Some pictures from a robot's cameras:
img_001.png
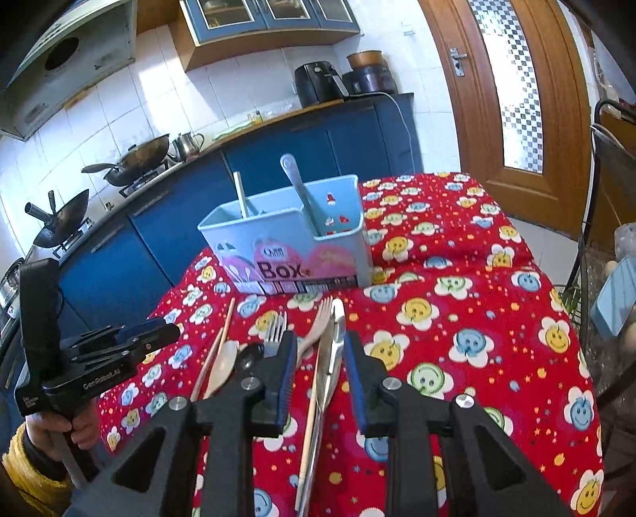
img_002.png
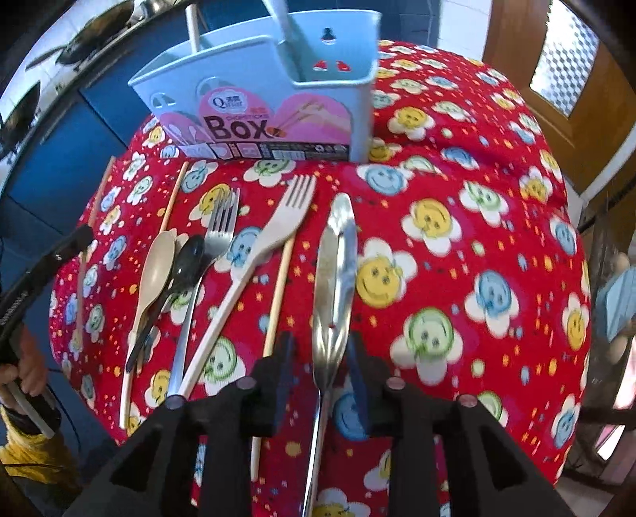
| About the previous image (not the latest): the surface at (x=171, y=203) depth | 66 cm |
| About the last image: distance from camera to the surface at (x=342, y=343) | 12 cm |
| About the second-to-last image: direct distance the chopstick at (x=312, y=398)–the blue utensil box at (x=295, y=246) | 15 cm |
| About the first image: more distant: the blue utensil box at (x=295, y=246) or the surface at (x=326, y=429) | the blue utensil box at (x=295, y=246) |
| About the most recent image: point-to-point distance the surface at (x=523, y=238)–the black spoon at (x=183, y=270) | 24 cm |
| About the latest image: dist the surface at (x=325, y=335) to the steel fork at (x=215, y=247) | 10 cm |
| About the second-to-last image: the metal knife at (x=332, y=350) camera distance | 21 cm |
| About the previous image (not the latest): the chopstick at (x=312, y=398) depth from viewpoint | 18 cm |
